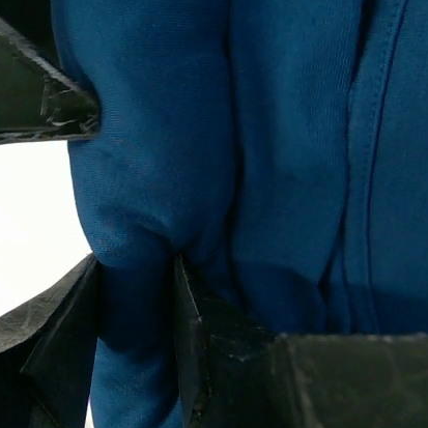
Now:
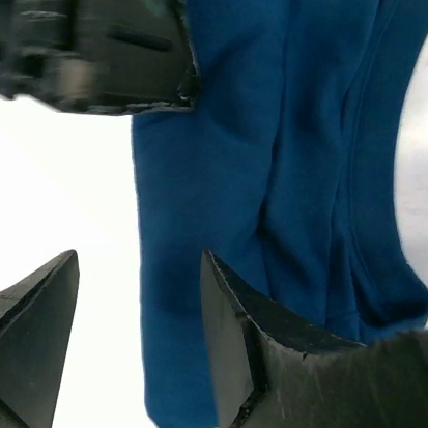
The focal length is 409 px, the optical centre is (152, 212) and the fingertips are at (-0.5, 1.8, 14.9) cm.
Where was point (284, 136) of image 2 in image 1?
[245, 140]
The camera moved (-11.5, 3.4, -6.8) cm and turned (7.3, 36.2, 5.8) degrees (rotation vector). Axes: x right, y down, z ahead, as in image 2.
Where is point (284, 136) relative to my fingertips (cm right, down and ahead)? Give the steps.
Match in image 1: (245, 140)
Lens distortion: small
With the camera's turn undone = (245, 140) rotated by (-7.3, -36.2, -5.8) degrees = (-30, 196)
Disparity in x = -30 - 284 = -314 px
Pixels from centre = -30 - 152 = -182 px
Depth = (focal length * move right - pixels from centre * move ahead) / disparity = (409 * (-11.5) - (-182) * (-6.8)) / (-314) = (-4703.5 - 1237.6) / (-314) = -5941.1 / (-314) = 18.9 cm
Right of the camera = (x - centre x) * depth / focal length = (284 - 152) * 18.9 / 409 = 6.1 cm
Down from the camera = (y - centre y) * depth / focal length = (136 - 212) * 18.9 / 409 = -3.5 cm
Offset = (right, down, depth) - fingertips = (6.1, -3.5, 18.9) - (-0.5, 1.8, 14.9) = (6.6, -5.3, 4.0) cm
Would the fingertips close on that exact spot? no
